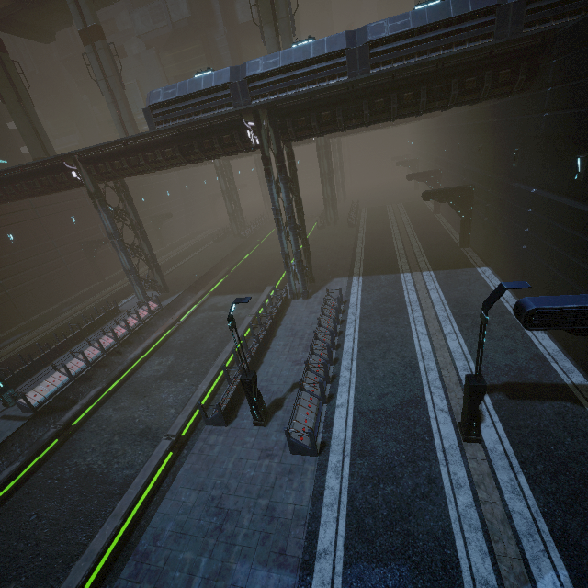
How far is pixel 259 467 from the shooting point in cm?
1034

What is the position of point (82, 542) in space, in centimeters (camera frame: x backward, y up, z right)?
(-1021, -863, -736)

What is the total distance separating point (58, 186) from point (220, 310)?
14.6 metres

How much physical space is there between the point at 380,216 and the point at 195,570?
37.9 metres

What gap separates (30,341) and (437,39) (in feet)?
107

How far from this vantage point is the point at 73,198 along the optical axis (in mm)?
32500

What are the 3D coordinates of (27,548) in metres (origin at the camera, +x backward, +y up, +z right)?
(-10.38, -8.96, -9.42)

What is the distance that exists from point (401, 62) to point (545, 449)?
52.8 ft

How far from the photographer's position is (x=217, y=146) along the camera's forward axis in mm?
17188

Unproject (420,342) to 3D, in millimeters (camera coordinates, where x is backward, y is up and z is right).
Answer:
(-14734, -2417, 6331)

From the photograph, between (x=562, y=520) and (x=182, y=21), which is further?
(x=182, y=21)

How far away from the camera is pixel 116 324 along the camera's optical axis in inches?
836

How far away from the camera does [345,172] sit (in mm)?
67125

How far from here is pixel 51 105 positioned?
5547 centimetres

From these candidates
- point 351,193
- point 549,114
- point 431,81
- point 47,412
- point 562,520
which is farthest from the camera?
point 351,193

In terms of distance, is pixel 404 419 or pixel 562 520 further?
pixel 404 419

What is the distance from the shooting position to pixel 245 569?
7.83 metres

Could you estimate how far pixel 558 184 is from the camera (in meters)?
12.4

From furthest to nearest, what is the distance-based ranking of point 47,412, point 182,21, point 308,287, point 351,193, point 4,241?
1. point 351,193
2. point 182,21
3. point 4,241
4. point 308,287
5. point 47,412

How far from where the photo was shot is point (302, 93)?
14258 millimetres

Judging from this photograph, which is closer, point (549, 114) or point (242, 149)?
point (549, 114)

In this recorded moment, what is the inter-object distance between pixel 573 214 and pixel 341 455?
12469 millimetres

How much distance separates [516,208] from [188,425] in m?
20.0
